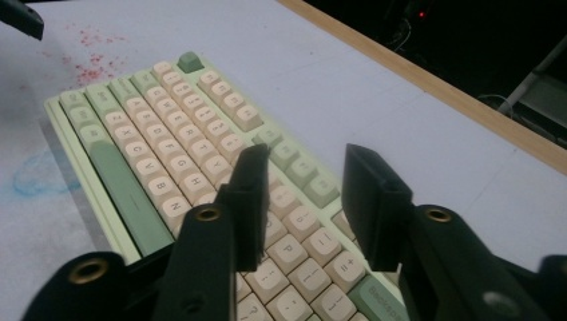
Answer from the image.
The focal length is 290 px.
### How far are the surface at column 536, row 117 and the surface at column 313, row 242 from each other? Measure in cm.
159.4 cm.

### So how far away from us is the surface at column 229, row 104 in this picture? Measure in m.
0.237 m.

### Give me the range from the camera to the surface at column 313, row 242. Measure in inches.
6.6 in.

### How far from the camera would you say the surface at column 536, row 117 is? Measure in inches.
50.5 in.

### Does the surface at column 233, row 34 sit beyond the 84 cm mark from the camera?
No.

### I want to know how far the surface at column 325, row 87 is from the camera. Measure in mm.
346 mm.

